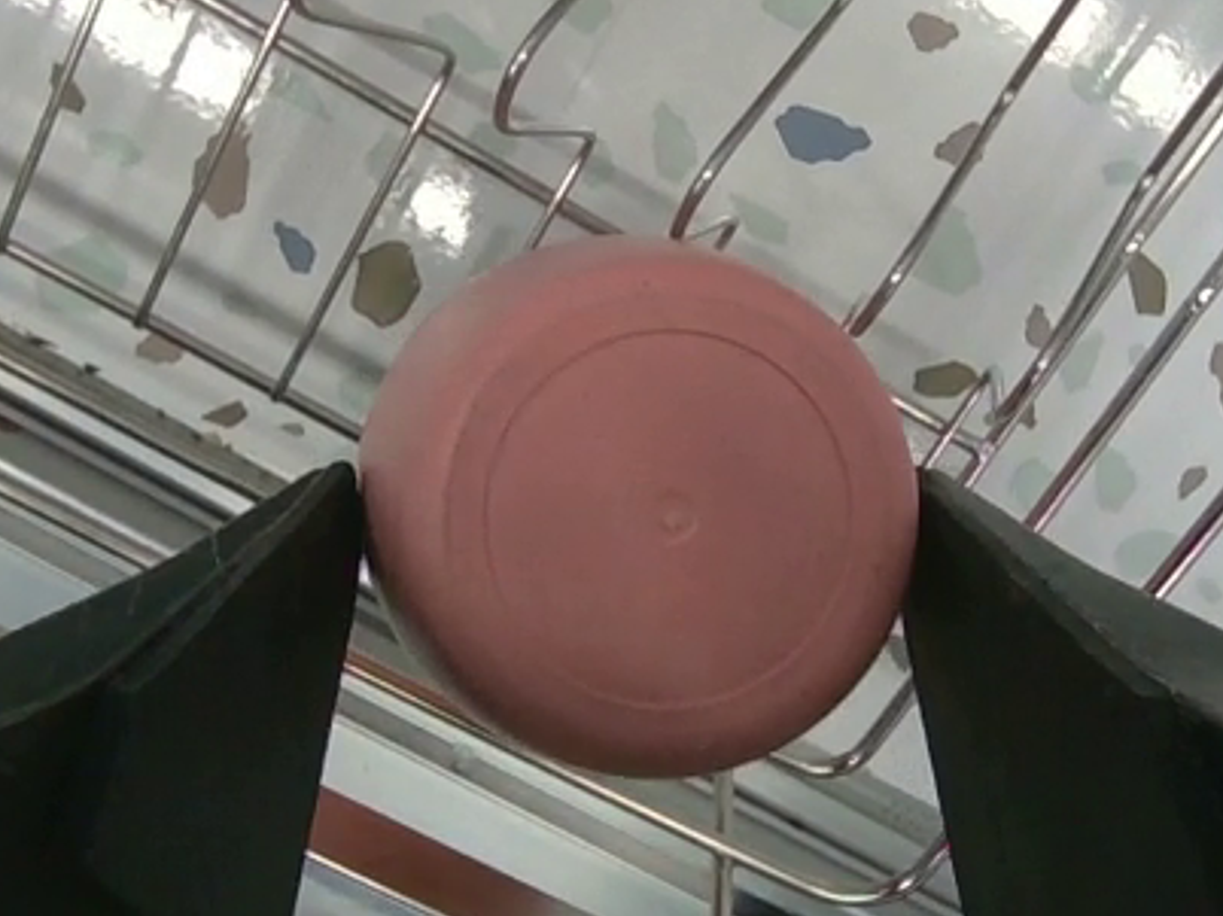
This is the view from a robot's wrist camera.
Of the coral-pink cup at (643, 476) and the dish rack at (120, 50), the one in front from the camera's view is the coral-pink cup.
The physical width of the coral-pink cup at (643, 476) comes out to 6.1 centimetres.
